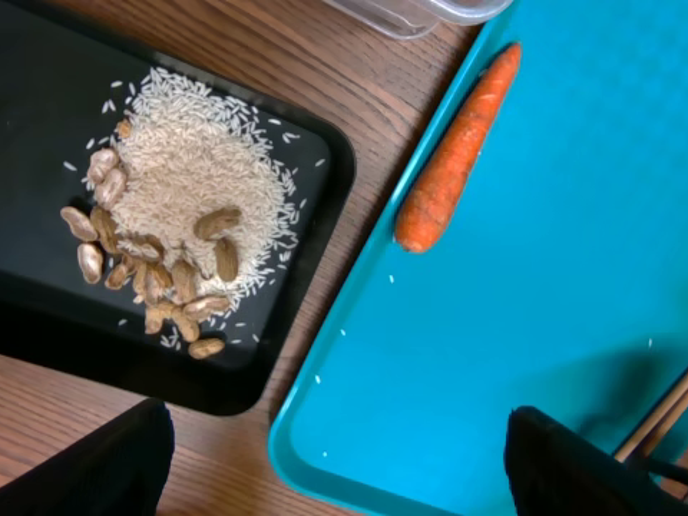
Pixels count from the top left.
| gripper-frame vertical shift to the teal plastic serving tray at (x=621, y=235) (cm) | 4.9 down |
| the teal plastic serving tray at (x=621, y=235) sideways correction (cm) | 18.7 to the right |
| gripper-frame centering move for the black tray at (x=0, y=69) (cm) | 18.1 to the left, 5.5 up |
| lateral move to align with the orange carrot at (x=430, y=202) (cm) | 5.2 to the right |
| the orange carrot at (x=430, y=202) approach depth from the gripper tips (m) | 0.184 |
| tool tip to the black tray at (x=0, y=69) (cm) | 27.1 |
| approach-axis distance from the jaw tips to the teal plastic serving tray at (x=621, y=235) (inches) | 8.4 |
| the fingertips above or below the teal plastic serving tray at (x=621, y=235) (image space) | below |
